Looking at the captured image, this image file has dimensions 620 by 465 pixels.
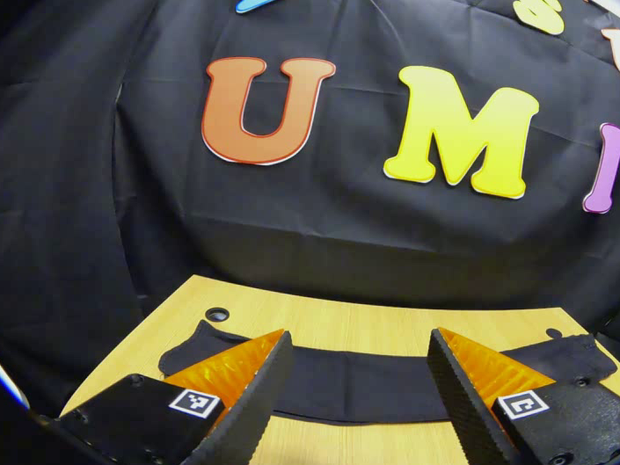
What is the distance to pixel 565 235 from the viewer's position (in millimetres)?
512

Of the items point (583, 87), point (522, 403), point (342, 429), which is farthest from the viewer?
point (583, 87)

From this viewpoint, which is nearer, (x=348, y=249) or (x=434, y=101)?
(x=434, y=101)

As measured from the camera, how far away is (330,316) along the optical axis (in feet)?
2.03

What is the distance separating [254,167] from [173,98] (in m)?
0.33

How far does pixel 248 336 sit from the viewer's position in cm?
52.1

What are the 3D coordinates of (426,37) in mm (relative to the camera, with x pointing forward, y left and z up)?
(446, -231, 501)

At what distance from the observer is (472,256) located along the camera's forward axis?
576mm

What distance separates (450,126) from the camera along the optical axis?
498 millimetres

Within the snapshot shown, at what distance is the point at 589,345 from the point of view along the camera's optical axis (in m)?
0.37

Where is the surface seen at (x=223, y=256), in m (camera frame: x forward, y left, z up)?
(0.696, 0.223, -0.068)

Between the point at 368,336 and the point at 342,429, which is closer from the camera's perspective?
the point at 342,429

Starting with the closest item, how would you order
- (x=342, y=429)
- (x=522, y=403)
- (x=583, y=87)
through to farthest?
(x=522, y=403) < (x=342, y=429) < (x=583, y=87)

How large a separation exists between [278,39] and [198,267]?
697 mm

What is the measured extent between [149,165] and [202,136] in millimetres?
177

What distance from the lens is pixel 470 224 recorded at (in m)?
0.55

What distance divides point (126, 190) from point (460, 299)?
953 mm

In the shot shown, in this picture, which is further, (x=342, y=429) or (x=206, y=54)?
(x=206, y=54)

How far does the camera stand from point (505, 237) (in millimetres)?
540

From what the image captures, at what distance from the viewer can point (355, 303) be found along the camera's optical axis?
0.68m

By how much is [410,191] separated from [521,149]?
295 mm

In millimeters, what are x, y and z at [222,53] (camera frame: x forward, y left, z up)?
(550, 251, 498)

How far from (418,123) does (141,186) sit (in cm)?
71.9
